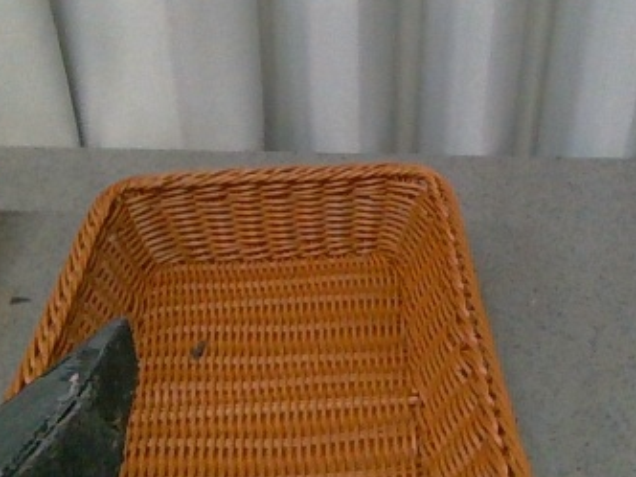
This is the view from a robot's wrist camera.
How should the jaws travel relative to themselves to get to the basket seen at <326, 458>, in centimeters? Left 3.3 centimeters; down 26.1 centimeters; forward 19.2 centimeters
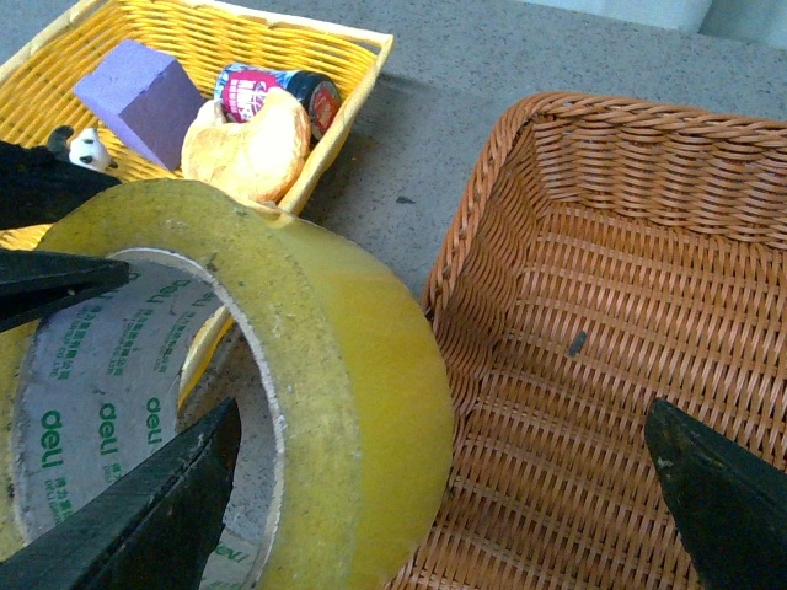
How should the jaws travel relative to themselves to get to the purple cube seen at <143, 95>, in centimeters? Left 18.2 centimeters; up 2.5 centimeters; forward 28.4 centimeters
